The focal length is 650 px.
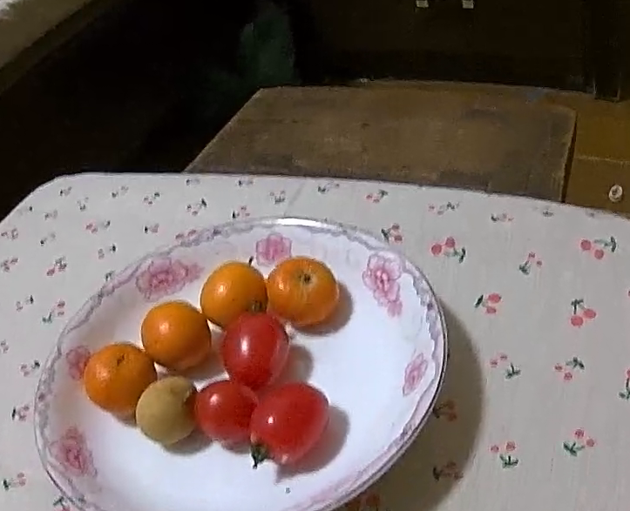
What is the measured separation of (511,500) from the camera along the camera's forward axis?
0.235 metres

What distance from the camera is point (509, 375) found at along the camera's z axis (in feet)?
0.926

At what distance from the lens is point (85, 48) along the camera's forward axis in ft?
2.142

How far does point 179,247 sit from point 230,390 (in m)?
0.109

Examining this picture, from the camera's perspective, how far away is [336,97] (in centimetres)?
55.1

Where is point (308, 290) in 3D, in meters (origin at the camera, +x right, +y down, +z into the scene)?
(-0.003, 0.016, 0.305)

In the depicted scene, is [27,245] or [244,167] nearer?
[27,245]

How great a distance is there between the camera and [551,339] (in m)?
0.294

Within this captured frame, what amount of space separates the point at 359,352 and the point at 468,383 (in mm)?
52

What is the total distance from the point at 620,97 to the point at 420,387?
0.943m

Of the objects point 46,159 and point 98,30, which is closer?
point 46,159

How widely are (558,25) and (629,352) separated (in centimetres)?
81.9

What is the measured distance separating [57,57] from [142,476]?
49.7 centimetres

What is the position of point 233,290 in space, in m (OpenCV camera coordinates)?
(-0.039, 0.016, 0.309)

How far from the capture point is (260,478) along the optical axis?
0.839 feet

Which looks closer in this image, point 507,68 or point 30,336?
point 30,336

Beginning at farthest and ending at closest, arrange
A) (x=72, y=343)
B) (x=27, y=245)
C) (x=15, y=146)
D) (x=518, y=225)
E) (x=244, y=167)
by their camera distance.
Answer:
(x=15, y=146), (x=244, y=167), (x=27, y=245), (x=518, y=225), (x=72, y=343)

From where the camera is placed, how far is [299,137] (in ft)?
1.665

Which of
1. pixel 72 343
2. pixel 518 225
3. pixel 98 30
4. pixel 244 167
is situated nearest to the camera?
pixel 72 343

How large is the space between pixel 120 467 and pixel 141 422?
0.076 ft

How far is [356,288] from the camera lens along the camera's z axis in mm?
321

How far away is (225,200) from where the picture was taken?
1.397ft

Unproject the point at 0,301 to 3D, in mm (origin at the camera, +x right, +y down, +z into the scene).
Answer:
(-209, 24, 399)
